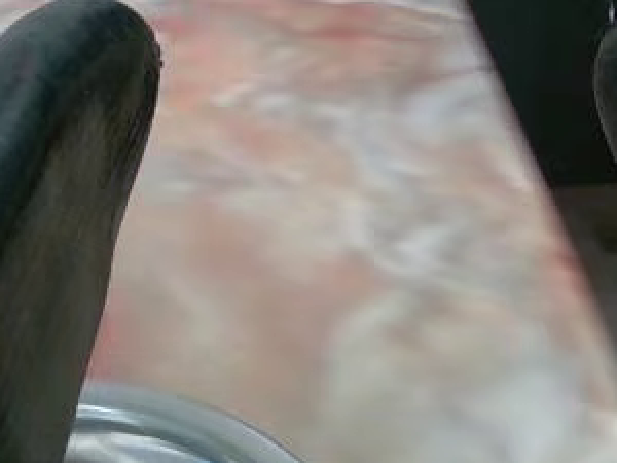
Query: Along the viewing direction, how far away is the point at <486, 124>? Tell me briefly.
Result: 30.6 cm or so.
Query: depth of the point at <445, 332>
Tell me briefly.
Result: Maybe 22.6 cm.
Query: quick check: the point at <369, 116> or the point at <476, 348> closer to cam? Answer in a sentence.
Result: The point at <476, 348> is closest.
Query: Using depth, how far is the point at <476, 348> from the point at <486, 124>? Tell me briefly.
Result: Around 11.3 cm.
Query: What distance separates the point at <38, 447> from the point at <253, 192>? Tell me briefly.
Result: About 21.4 cm apart.
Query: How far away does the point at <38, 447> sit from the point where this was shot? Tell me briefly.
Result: Around 7.0 cm.
